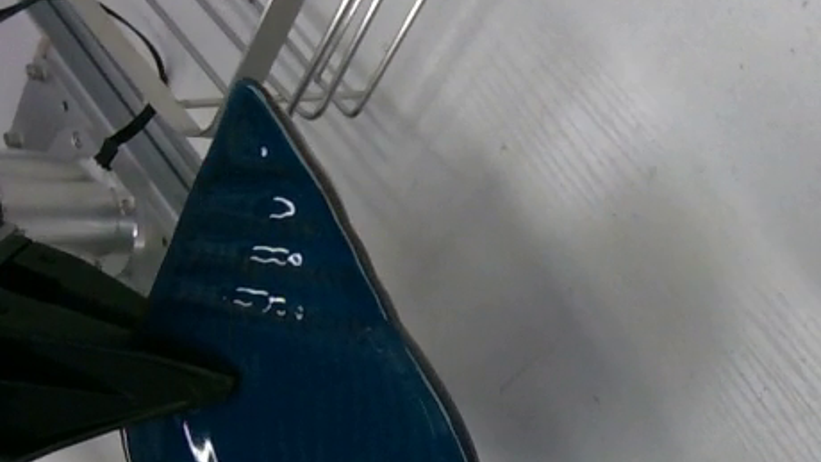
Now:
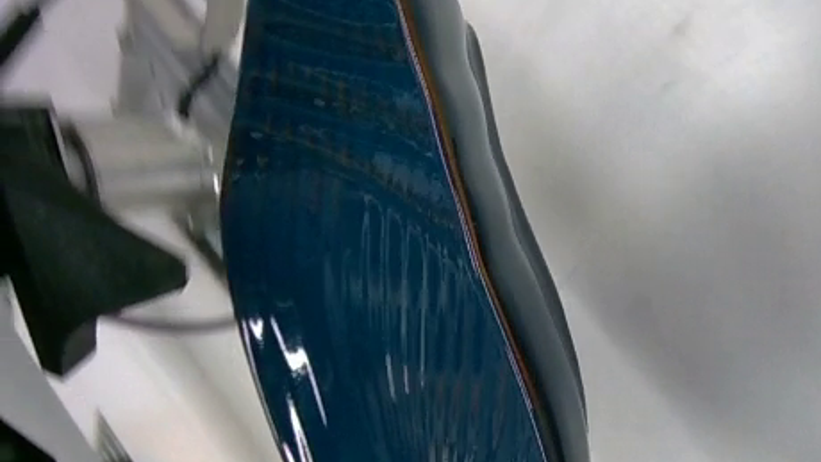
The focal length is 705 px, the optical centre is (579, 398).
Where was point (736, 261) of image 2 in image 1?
[686, 372]
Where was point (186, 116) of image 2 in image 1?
[107, 169]
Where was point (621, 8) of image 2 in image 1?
[601, 148]
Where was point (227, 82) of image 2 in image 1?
[163, 137]
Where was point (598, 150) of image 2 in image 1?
[567, 263]
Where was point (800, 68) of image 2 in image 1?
[754, 225]
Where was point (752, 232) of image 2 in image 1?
[702, 350]
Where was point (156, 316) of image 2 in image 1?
hidden
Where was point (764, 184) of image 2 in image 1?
[717, 312]
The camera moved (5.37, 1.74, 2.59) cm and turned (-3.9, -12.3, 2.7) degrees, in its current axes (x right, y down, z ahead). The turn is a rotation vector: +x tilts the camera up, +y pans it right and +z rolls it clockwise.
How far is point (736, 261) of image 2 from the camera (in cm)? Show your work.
In image 1: (686, 372)
Lens distortion: small
Corrected for the turn = (686, 372) rotated by (3.9, 12.3, -2.7) degrees = (847, 312)
Shift in x = 847 - 736 = 111 px
Pixels from centre = 847 - 579 = 268 px
Depth = (focal length * move right - pixels from centre * move ahead) / shift = (705 * 5.37 - 268 * 2.59) / 111 = (3785.85 - 694.12) / 111 = 3091.73 / 111 = 27.9 cm
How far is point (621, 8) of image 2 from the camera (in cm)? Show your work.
In image 1: (601, 148)
Lens distortion: small
Corrected for the turn = (601, 148) rotated by (3.9, 12.3, -2.7) degrees = (745, 80)
Shift in x = 745 - 621 = 124 px
Pixels from centre = 745 - 579 = 166 px
Depth = (focal length * move right - pixels from centre * move ahead) / shift = (705 * 5.37 - 166 * 2.59) / 124 = (3785.85 - 429.94) / 124 = 3355.91 / 124 = 27.1 cm
